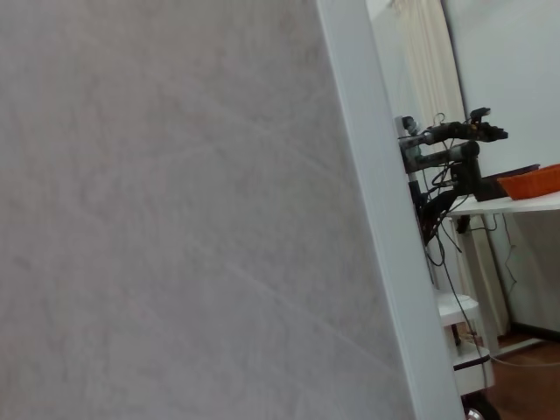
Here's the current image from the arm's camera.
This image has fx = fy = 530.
Question: Where in the image can you see an orange tray?
Answer: (534, 182)

Question: What's the range from the camera to the spot at pixel (487, 279)?
Answer: 317.2 centimeters

